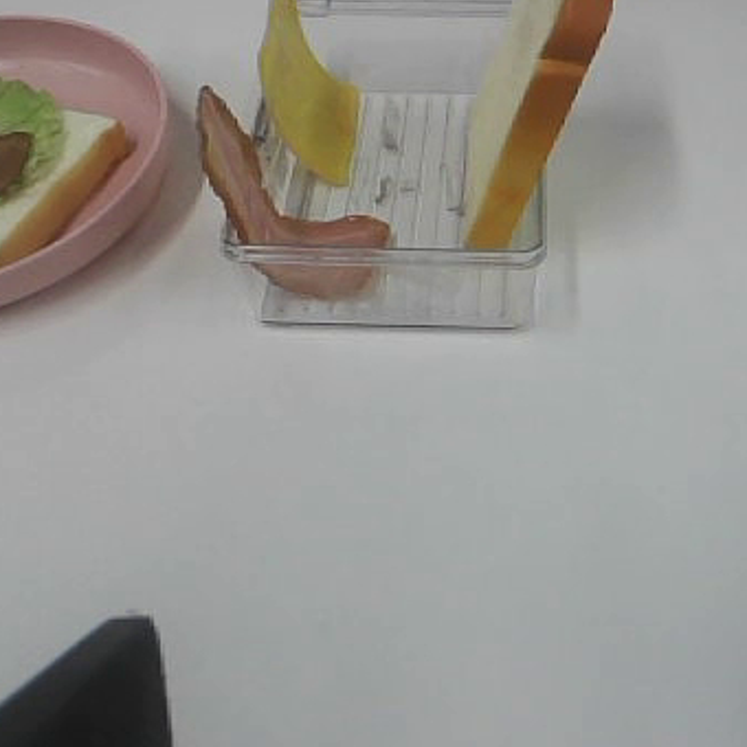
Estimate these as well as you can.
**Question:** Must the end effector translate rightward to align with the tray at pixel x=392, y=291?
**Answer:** No.

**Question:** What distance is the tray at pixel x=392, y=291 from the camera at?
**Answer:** About 46.4 cm.

